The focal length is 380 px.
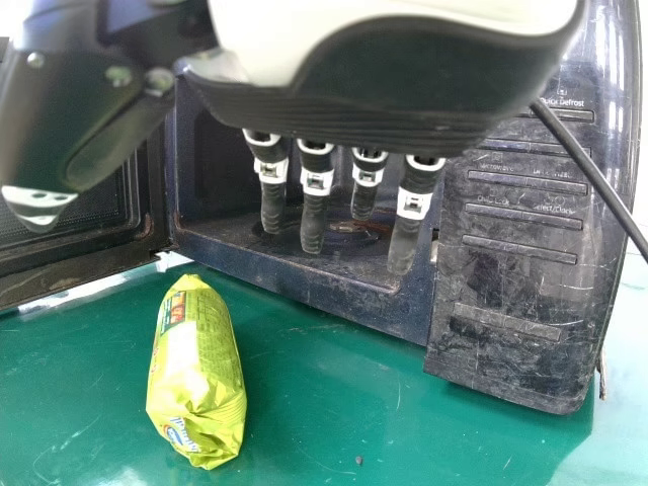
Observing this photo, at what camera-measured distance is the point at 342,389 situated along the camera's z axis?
23.6 centimetres

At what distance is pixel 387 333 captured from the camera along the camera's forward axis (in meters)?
0.287

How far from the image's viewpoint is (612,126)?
0.152m

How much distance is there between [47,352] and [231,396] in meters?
0.193

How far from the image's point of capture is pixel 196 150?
1.433 feet

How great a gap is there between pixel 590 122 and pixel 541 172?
0.036m

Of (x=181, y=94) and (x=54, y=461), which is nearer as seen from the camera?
(x=54, y=461)

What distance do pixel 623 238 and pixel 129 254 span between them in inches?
17.34

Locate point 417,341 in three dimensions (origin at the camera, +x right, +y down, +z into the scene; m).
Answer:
(0.048, 0.077, 0.270)

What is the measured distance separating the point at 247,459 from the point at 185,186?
0.341 m

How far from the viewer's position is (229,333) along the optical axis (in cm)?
22.2

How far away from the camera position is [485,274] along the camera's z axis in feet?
0.662

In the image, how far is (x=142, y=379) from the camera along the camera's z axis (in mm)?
225

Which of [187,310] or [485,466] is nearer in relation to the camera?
[485,466]

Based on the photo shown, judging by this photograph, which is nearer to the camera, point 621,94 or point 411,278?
point 621,94

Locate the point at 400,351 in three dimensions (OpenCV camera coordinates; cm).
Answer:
(3.6, 8.7, 27.8)

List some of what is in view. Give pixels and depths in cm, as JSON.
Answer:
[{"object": "packet", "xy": [197, 370], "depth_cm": 16.7}]

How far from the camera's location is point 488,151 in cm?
18.8
